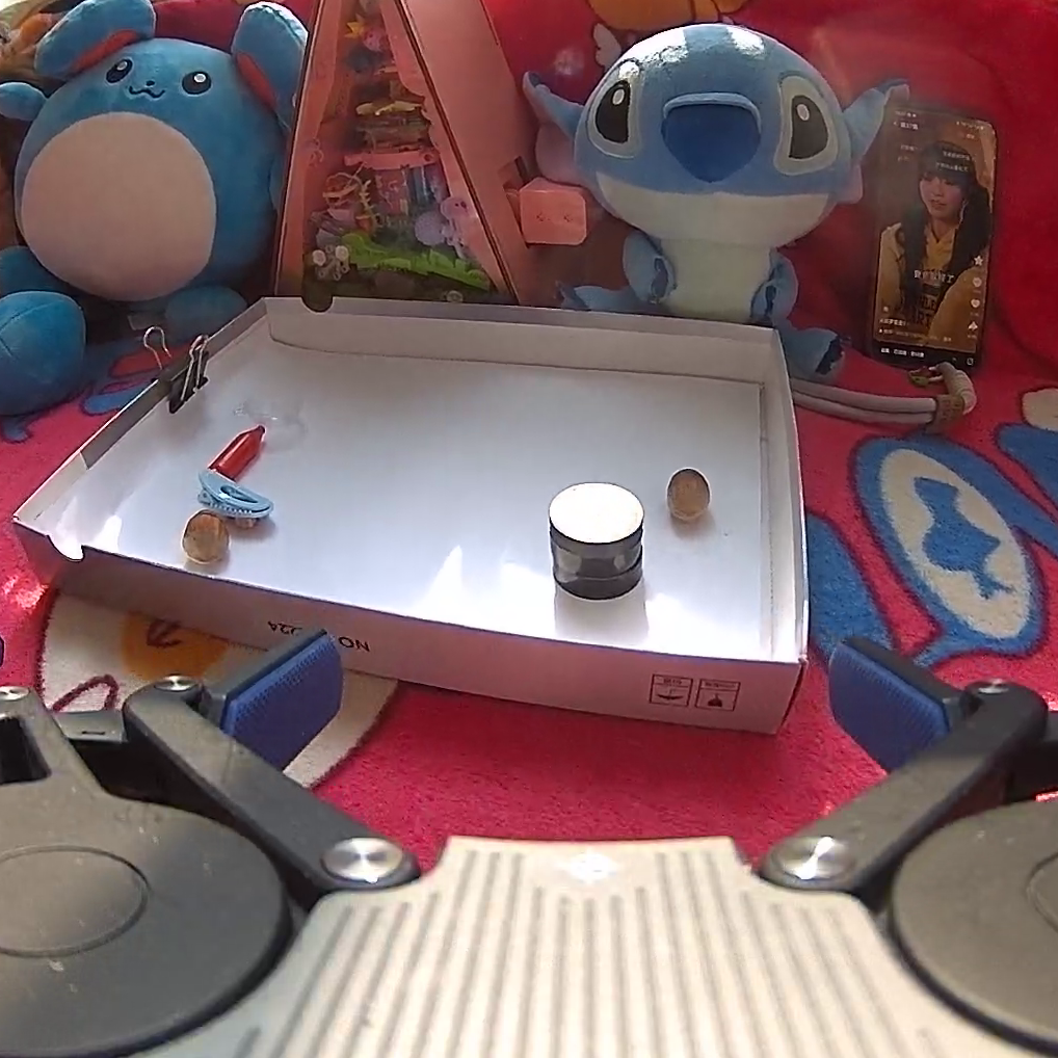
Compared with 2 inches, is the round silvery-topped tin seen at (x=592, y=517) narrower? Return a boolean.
True

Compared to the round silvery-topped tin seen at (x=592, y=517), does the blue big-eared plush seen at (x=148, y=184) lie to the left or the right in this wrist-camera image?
Left.

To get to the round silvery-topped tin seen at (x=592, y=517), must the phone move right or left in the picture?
Left.

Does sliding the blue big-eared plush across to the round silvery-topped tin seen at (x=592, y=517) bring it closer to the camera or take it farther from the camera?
Closer.

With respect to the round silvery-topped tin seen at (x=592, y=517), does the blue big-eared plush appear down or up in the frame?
Up.

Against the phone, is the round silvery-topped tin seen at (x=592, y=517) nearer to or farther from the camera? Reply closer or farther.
Closer.

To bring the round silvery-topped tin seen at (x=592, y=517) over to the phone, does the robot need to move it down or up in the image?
Up.

